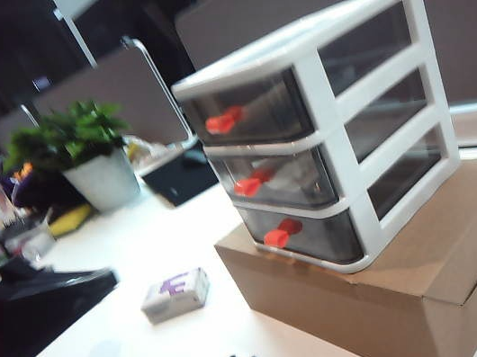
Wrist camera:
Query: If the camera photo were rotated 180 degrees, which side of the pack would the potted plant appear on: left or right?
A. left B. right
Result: B
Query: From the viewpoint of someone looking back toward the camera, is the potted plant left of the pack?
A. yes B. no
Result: B
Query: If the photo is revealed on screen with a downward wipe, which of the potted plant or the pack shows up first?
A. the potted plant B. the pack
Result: A
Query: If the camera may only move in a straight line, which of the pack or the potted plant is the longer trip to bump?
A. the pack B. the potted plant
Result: B
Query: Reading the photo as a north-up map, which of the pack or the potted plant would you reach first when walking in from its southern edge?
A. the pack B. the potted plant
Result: A
